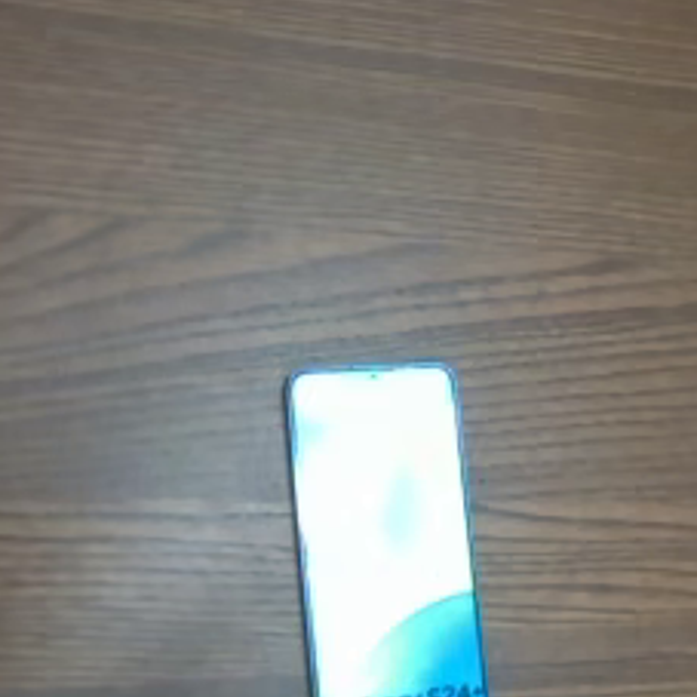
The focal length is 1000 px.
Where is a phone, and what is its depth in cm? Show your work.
Location: (373, 412)
Opposite edges: (302, 559), (467, 543)
Size in pixels = √((467 − 302)² + (559 − 543)²) = 166 px
Physical size ≈ 7.2 cm
Distance from the camera = focal length × physical size ÷ size in pixels = 1000 × 7.2 ÷ 166 = 43.4 cm
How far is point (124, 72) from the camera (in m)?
0.429
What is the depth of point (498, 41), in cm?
49.0
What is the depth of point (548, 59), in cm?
49.7
